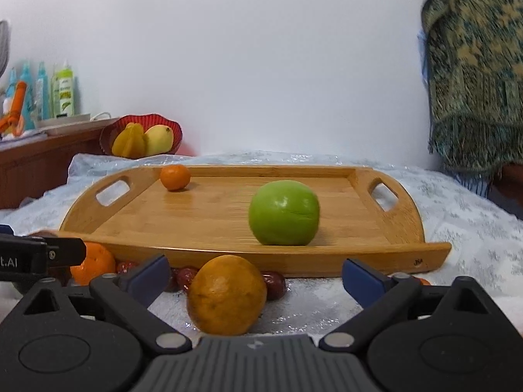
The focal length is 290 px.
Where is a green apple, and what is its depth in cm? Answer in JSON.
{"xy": [284, 212], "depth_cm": 20.7}
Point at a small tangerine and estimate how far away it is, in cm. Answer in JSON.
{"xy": [175, 177], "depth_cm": 37.0}
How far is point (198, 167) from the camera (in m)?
0.44
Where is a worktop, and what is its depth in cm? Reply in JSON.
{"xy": [492, 221], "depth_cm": 29.1}
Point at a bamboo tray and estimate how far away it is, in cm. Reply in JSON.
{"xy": [221, 248], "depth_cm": 20.6}
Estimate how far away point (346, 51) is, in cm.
68.7
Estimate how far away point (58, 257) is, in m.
0.14
